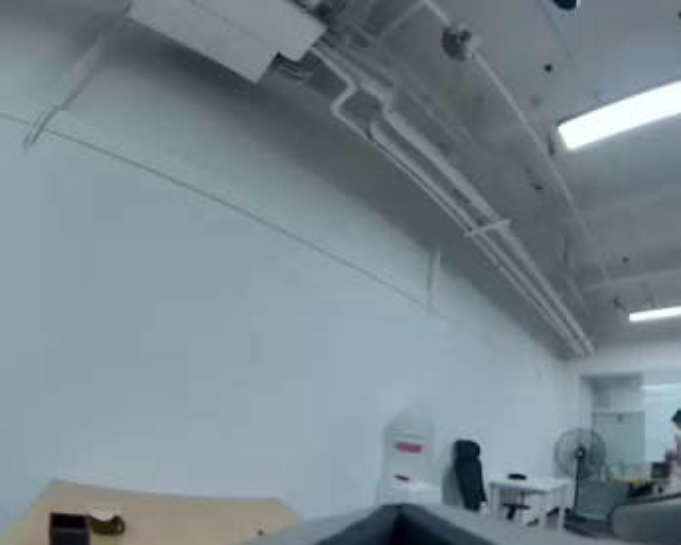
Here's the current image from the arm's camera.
Give the depth of the spot at pixel (612, 230) relative to the camera.
Answer: Somewhere near 2.9 m.
What's the length of the vector from the spot at pixel (593, 269) to the spot at pixel (541, 512)?
Answer: Approximately 3.6 m.
Give me the depth of the spot at pixel (328, 413).
Answer: Somewhere near 1.5 m.
need distance the spot at pixel (405, 196) to the spot at pixel (612, 230)
Answer: I get 2.8 m.
what depth is the spot at pixel (593, 269) at
Answer: It's 3.6 m away.
How far away from the viewer does the spot at pixel (573, 164) sit?
Answer: It's about 2.5 m away.
Tell me how far into the scene the spot at pixel (541, 512) sits, measured from the camera.
Answer: 1.7 m or so.
What distance separates the spot at pixel (531, 182) from the spot at pixel (573, 164)?
Answer: I get 0.5 m.
